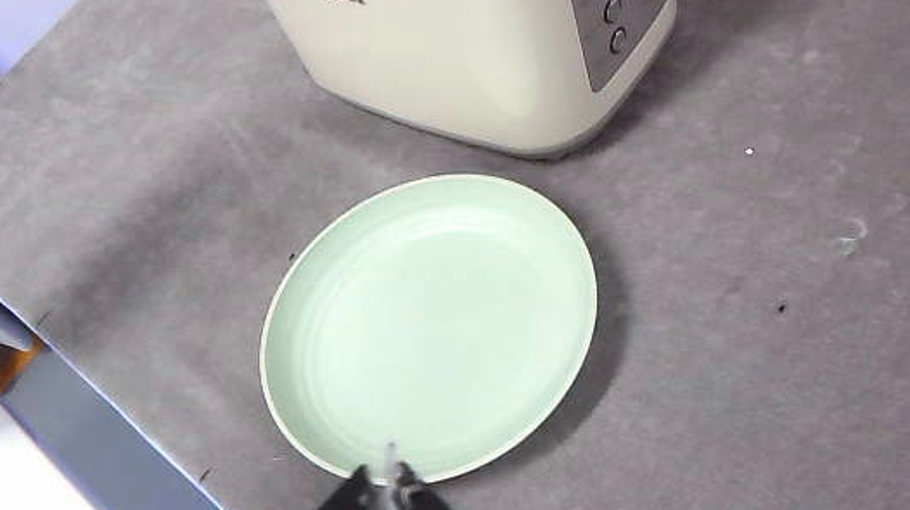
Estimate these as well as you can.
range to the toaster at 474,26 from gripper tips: 32.4cm
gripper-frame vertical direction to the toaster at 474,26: up
